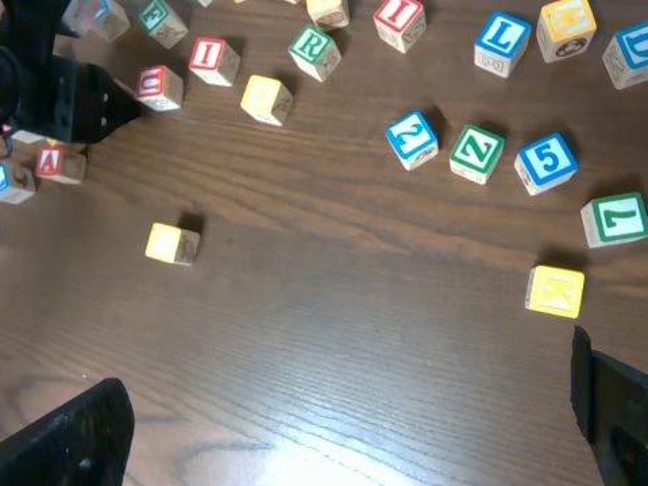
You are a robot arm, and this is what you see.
Q1. From the wrist camera's view, which side of the yellow cube at (555, 284) faces away from the gripper: left or right?
A1. right

Q2. In OpenGL-style texture coordinates with v = 0 at the bottom of the image, which has the smaller v, the yellow cube at (555, 284) or the blue-faced cube at (501, 42)?
A2. the yellow cube

